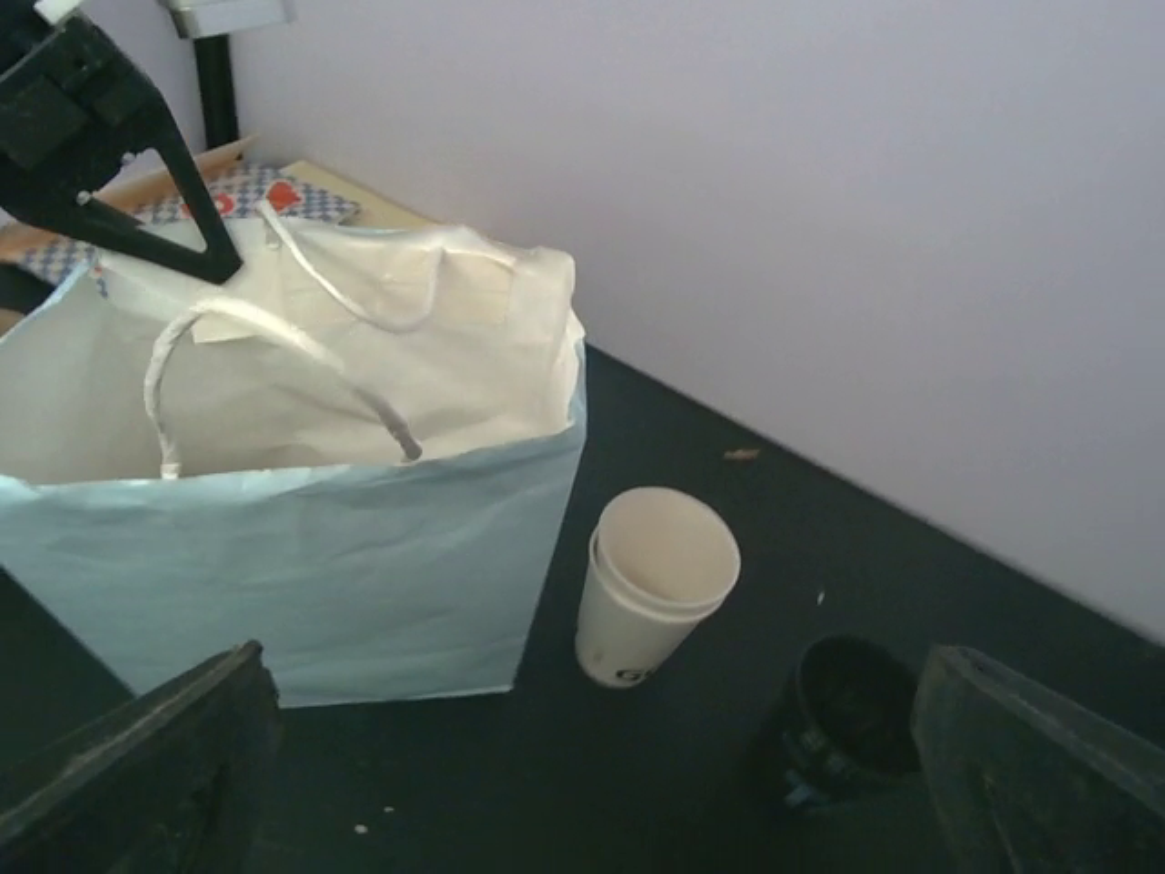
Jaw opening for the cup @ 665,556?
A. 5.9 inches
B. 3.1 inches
B.
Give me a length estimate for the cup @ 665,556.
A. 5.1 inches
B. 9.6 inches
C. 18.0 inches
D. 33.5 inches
A.
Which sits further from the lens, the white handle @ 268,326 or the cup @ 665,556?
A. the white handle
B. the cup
B.
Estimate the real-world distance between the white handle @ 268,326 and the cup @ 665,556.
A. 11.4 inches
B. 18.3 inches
A.
